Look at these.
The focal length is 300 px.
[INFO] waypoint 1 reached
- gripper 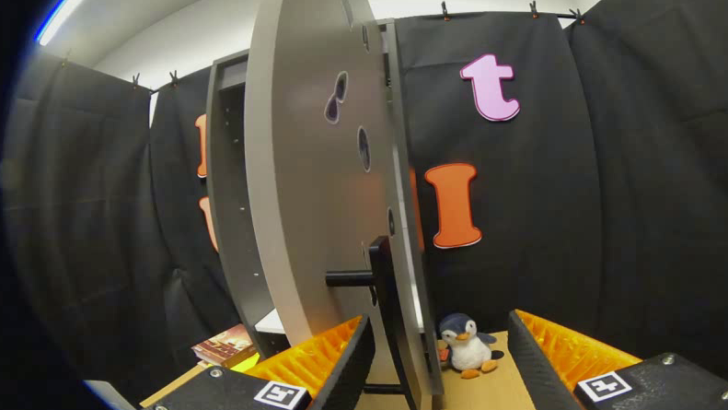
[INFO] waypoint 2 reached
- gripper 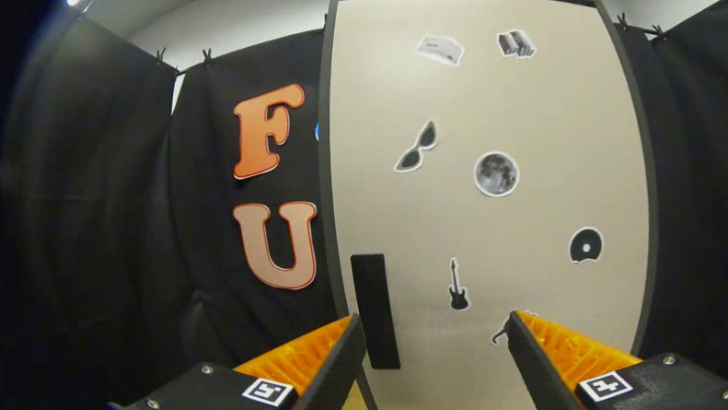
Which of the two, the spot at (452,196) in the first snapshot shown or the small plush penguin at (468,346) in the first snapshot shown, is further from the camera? the spot at (452,196) in the first snapshot shown
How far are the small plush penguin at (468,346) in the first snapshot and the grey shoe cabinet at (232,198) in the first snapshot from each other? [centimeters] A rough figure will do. 66 centimetres
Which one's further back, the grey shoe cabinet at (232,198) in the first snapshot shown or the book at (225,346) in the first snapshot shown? the book
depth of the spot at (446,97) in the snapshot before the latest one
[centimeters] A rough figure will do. 92 centimetres
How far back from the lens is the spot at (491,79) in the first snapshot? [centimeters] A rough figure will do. 88 centimetres
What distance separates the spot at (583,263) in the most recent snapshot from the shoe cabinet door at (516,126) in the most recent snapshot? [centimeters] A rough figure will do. 18 centimetres
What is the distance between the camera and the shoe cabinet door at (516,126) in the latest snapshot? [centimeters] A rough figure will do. 26 centimetres
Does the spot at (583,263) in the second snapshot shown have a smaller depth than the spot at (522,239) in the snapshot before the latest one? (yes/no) yes
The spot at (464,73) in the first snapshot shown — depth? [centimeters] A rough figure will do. 90 centimetres
